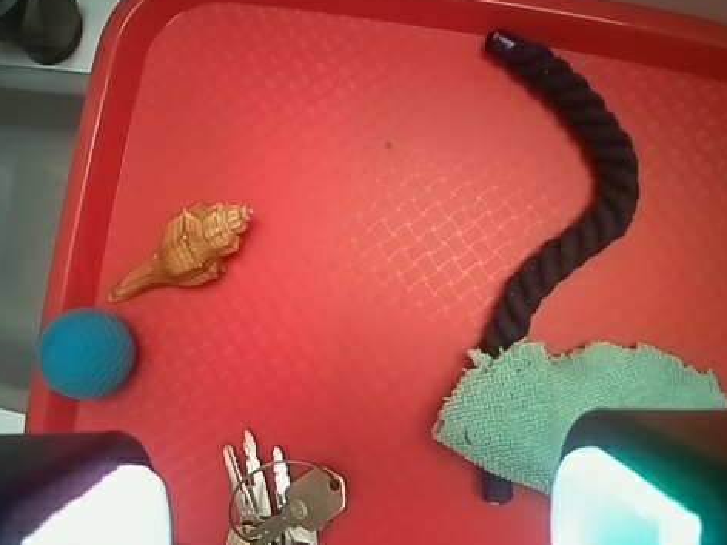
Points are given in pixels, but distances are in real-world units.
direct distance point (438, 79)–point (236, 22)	10 cm.
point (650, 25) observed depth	23 cm.
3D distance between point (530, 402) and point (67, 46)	29 cm.
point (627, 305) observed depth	24 cm.
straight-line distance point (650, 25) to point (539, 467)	21 cm.
